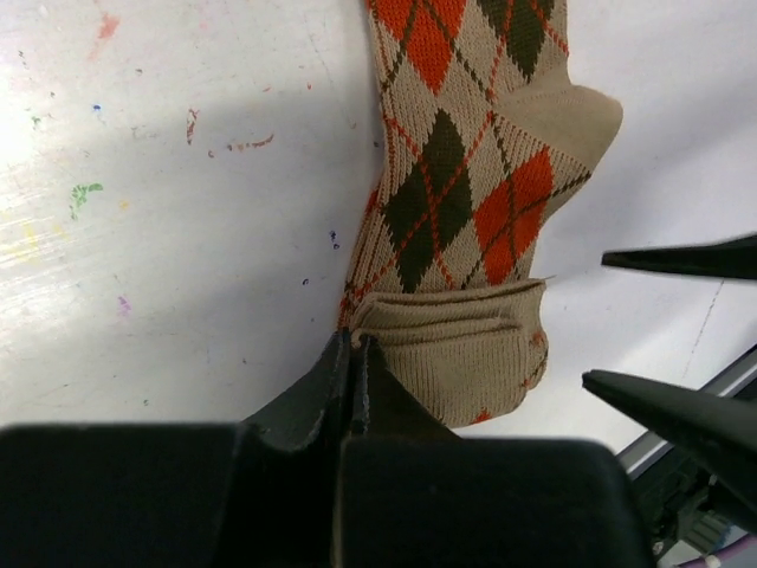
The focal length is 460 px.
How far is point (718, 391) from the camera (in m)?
0.304
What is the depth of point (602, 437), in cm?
25.3
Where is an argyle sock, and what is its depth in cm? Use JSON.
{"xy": [461, 202], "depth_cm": 15.4}
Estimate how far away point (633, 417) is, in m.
0.134
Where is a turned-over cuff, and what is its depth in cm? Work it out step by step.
Location: (455, 349)
Edges: (447, 293), (459, 426)
Apparent size = sqrt((459 - 447)^2 + (426 - 293)^2) = 134 px
Physical size ≈ 4.7 cm
Depth = focal length * physical size / apparent size = 460 * 4.7 / 134 = 16.1 cm
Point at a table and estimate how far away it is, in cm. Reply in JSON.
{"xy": [179, 238], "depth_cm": 12.6}
